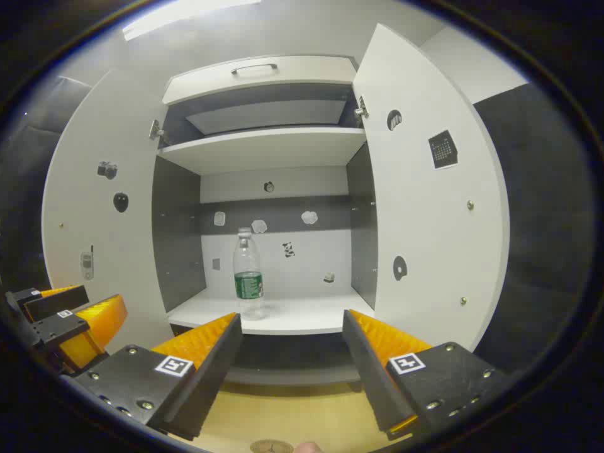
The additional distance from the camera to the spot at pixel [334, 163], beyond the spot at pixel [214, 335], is 531mm.
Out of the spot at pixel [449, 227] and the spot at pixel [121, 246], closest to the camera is the spot at pixel [449, 227].
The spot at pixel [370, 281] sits 455mm from the camera.
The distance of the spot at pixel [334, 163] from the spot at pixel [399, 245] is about 441mm.
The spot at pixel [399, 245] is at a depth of 280mm.
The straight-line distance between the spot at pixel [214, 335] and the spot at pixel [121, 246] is 301mm.
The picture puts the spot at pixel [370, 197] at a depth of 449mm.
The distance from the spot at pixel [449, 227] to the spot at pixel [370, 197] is 292mm.
